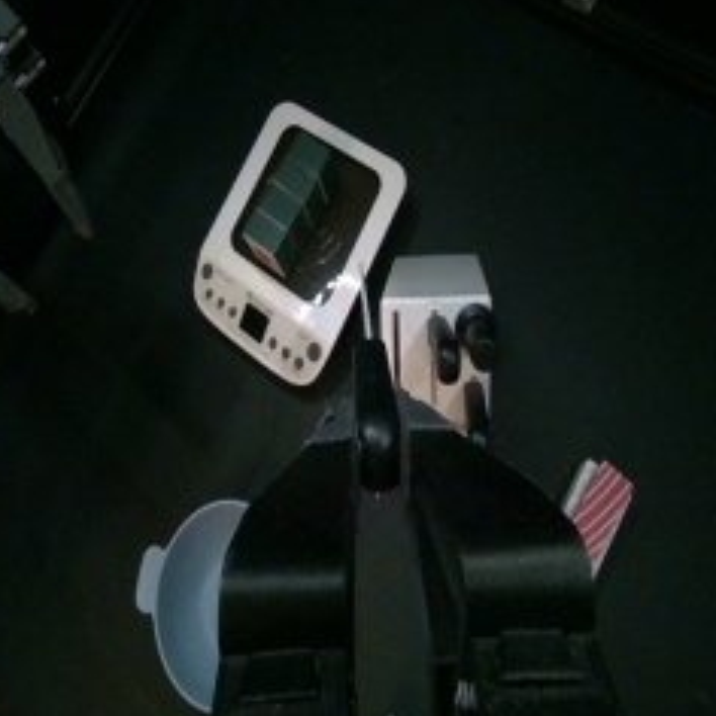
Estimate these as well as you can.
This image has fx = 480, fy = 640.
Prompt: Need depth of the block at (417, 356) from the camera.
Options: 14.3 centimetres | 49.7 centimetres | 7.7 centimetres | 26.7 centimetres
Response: 26.7 centimetres

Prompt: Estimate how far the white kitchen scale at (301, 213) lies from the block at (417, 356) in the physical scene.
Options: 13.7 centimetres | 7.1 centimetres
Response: 13.7 centimetres

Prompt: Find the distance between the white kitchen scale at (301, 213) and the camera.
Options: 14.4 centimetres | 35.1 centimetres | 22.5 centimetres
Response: 35.1 centimetres

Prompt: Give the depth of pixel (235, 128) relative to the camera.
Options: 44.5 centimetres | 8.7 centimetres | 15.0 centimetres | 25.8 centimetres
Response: 44.5 centimetres

